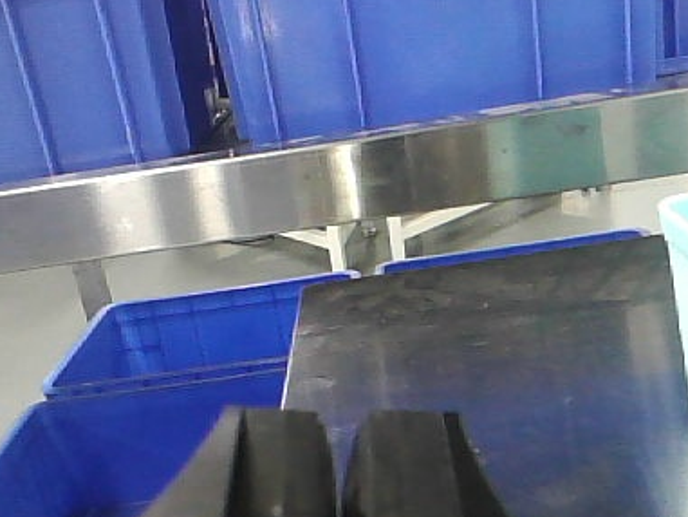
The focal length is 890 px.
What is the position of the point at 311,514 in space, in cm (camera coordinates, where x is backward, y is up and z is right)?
(-9.8, -2.8, -0.4)

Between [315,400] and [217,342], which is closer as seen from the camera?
[315,400]

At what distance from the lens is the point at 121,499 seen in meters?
1.132

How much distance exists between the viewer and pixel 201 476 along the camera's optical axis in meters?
0.099

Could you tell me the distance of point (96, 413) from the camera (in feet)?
3.610

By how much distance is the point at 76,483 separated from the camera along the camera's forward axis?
1112 millimetres

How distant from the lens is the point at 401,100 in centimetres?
68.0

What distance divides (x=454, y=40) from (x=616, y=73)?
0.122 m

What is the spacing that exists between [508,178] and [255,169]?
17.7 cm

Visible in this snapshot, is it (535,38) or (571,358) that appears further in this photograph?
(535,38)

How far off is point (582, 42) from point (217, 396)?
657mm

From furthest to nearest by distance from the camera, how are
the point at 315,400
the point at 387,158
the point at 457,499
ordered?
the point at 387,158 → the point at 315,400 → the point at 457,499

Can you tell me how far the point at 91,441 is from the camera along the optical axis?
1.107 m

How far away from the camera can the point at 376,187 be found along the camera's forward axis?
63.3cm

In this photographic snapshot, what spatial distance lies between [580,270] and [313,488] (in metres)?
0.530

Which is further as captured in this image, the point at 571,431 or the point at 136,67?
the point at 136,67

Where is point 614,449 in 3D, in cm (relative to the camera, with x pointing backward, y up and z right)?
(-39.9, -8.4, 11.9)

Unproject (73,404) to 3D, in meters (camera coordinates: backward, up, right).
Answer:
(-1.089, -0.179, -0.333)

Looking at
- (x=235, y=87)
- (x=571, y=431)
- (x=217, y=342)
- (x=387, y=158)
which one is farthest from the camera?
(x=217, y=342)

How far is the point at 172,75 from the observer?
682 mm

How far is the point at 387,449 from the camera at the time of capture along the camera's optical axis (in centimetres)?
10.6

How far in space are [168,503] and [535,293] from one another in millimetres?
505

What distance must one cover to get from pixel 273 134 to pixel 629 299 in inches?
11.46
